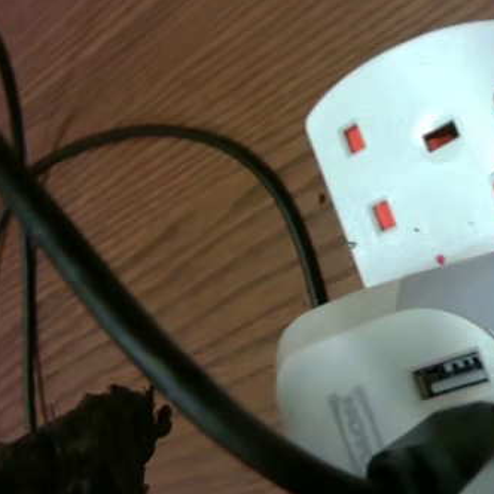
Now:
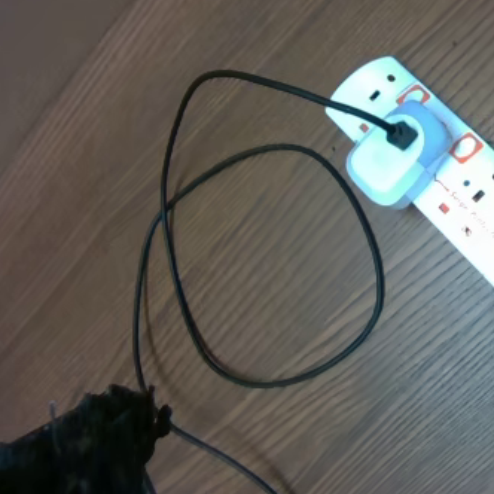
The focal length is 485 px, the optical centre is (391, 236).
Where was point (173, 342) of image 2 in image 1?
[17, 390]
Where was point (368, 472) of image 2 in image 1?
out of view
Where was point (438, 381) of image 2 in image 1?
out of view
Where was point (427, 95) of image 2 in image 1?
out of view
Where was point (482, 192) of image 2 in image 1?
out of view
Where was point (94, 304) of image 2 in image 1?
out of view
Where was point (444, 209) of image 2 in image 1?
out of view
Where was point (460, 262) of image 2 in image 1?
out of view
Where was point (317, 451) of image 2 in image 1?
out of view
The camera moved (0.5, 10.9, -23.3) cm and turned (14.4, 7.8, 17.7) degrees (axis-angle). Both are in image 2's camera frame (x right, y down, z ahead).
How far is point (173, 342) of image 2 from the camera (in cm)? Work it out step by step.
In image 1: (17, 390)
Lens distortion: too large to triangulate
Depth ≈ 42.8 cm
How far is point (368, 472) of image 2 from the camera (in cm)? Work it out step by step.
In image 1: out of view, so can't triangulate
Depth ≈ 36.2 cm
